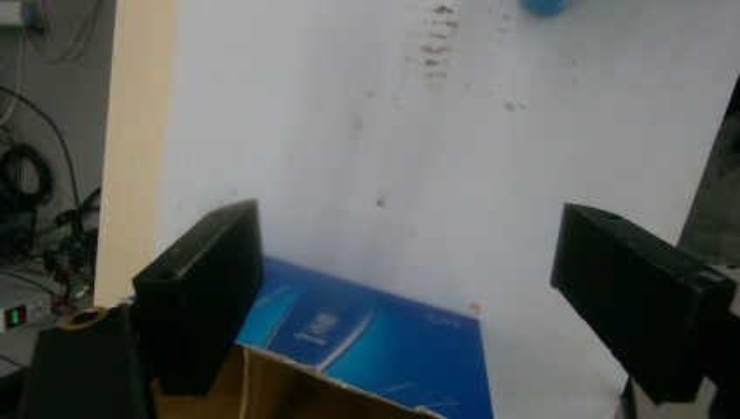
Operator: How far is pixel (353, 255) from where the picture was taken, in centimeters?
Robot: 37.7 cm.
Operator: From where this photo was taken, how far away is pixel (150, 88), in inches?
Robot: Close to 16.5 in.
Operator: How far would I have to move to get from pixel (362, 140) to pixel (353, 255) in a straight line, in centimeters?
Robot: 11.3 cm or so.
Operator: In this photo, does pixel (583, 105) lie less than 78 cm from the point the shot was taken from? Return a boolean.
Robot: True
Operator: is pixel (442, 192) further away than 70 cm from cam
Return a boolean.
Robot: False
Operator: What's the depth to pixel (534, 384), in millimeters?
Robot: 356 mm or so.
